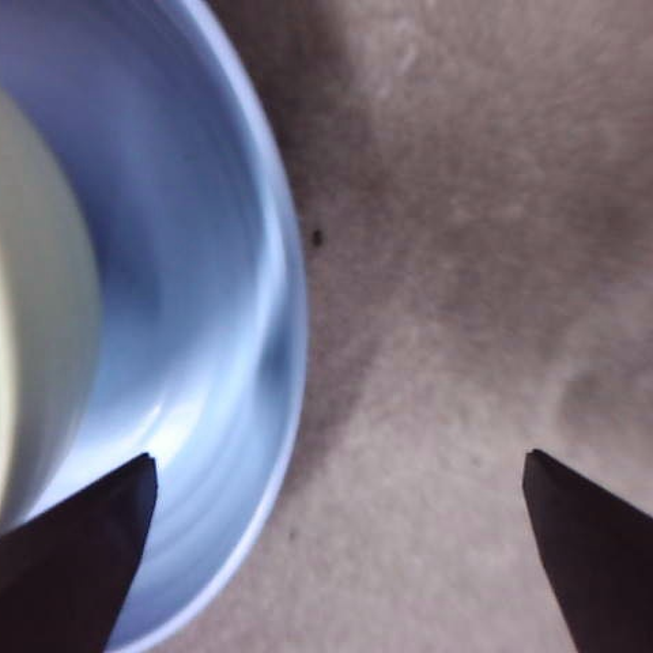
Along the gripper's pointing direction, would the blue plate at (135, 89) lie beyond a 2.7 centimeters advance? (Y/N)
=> Y.
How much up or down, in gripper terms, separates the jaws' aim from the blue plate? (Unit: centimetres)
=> Up 7.1 centimeters.
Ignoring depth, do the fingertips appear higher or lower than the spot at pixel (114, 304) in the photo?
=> Lower.
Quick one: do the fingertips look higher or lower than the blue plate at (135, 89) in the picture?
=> Lower.
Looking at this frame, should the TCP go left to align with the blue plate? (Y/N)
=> Y.
